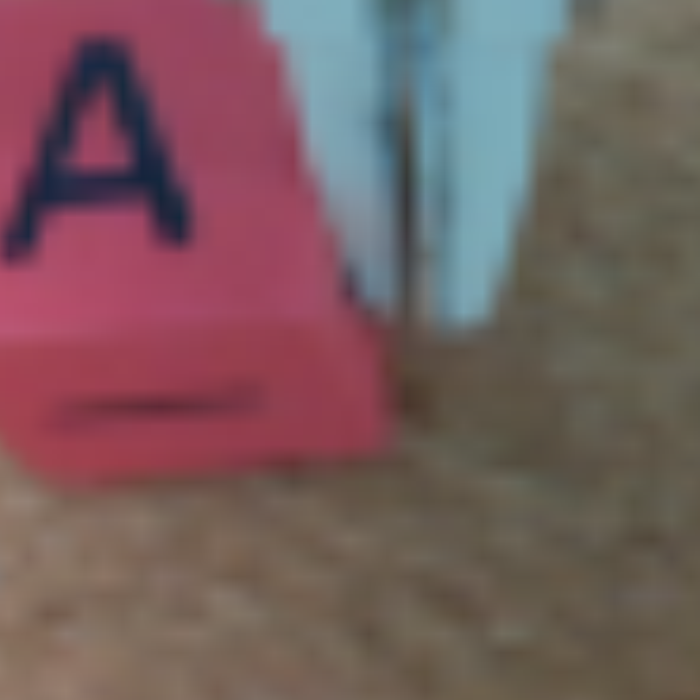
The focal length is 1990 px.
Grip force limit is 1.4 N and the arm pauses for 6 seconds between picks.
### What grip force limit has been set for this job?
The grip force limit is 1.4 N.

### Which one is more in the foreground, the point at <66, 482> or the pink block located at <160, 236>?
the point at <66, 482>

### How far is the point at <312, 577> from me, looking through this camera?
about 19.0 cm

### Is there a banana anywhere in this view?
No, there is no banana in view.

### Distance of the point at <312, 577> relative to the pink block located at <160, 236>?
about 6.1 cm

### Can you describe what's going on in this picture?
A pinkish-red object with a dark letter A on it sits at the left, right beside a pair of light blue tapered pieces that look like gripper fingers. Underneath is a brown, mottled surface, and the whole picture is quite blurry.

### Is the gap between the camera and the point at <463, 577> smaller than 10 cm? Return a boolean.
false

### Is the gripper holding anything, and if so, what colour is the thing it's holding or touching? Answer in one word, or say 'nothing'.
Pink

